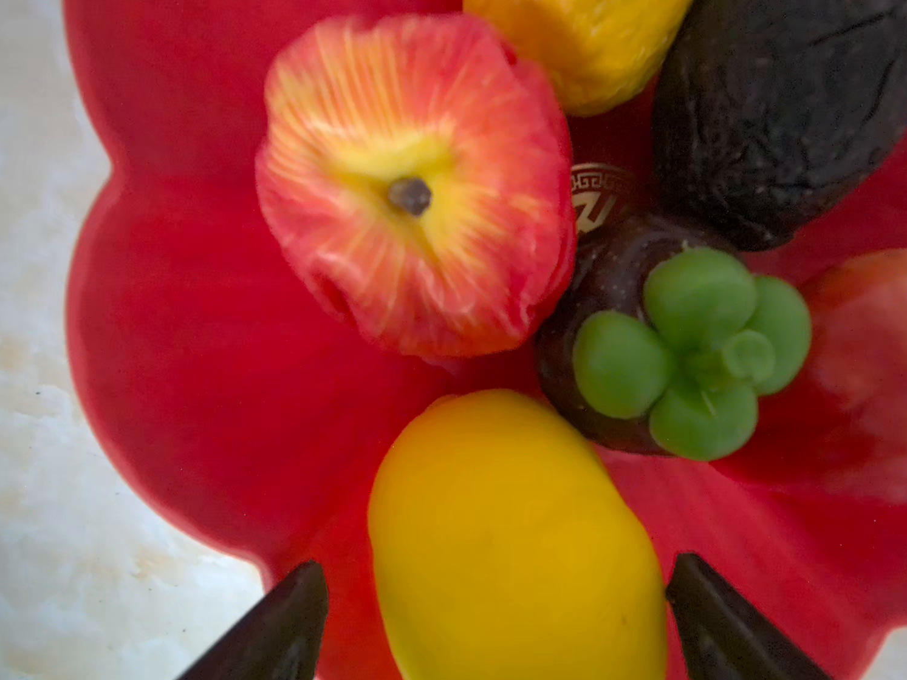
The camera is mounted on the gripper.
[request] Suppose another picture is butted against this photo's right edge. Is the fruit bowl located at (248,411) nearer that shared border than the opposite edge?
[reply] no
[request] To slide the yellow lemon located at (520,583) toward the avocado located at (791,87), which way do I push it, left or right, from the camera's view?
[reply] right
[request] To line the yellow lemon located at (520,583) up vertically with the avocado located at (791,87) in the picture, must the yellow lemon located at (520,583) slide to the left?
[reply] no
